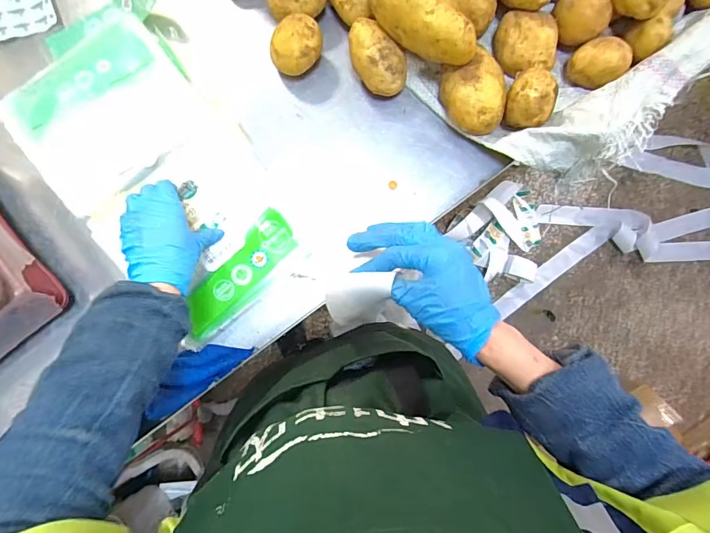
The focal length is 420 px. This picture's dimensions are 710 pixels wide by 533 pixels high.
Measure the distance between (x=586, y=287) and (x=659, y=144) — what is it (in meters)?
0.525

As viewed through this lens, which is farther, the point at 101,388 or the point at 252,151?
the point at 252,151

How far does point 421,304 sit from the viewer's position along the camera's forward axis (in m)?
0.358

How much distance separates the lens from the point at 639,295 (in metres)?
1.297

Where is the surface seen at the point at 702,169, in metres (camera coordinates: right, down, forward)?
(1.081, -0.301, 1.306)

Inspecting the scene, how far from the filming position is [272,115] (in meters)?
0.543

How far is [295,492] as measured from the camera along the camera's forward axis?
23.9cm

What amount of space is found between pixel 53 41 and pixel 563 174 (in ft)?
2.220

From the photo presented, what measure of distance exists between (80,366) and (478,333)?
1.092ft

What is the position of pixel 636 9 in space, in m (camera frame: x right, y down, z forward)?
(0.314, -0.287, 0.469)

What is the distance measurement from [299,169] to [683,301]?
1.330 m

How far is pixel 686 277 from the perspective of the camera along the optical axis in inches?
50.67

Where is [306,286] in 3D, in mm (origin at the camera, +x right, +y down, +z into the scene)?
(-61, 26, 531)

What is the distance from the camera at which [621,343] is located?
1306 mm

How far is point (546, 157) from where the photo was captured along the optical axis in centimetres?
50.6

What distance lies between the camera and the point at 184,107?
53.5cm

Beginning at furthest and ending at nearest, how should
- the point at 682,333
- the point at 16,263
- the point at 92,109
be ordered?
the point at 682,333 → the point at 92,109 → the point at 16,263

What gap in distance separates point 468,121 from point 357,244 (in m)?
0.218

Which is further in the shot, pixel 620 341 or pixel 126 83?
pixel 620 341

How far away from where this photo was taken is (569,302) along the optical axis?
4.264 feet

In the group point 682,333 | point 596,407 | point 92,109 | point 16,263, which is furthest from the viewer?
point 682,333

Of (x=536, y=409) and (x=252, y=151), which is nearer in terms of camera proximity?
(x=536, y=409)

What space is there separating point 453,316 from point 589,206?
1185 mm
